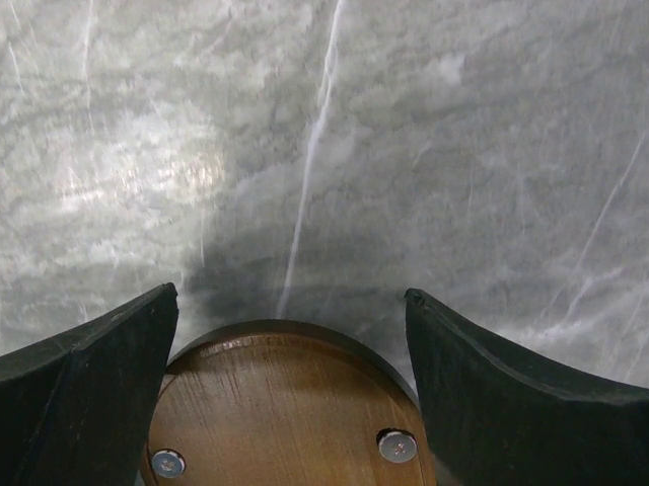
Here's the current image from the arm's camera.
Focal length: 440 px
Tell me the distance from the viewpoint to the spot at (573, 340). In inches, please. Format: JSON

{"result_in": 6.1}

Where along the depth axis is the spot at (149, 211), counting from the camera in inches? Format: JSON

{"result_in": 5.9}

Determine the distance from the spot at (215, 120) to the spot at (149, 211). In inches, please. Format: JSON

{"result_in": 1.6}

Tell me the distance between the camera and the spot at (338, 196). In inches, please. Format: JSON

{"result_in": 5.7}

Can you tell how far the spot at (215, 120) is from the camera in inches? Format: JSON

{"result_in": 5.5}

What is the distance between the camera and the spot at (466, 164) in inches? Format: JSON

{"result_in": 5.5}

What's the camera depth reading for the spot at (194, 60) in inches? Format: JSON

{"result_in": 5.3}

